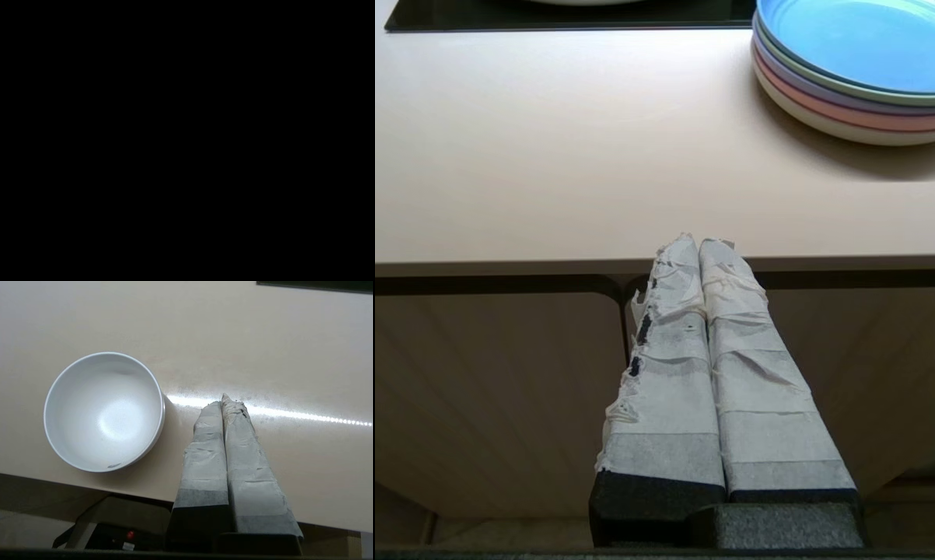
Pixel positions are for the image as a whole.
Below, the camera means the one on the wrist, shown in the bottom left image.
[request] What's the spatial distance between the dish @ x=104, y=411 and the point at x=173, y=365? Give it in cm. Just the number.
[reply] 10.1
[request] Tell me how far into the scene the point at x=184, y=363 sits, measured from the camera. Give it in cm. Just the number.
[reply] 31.1
[request] Which object has the greater depth, the point at x=13, y=310 or the point at x=286, y=456?
[reply] point at x=13, y=310
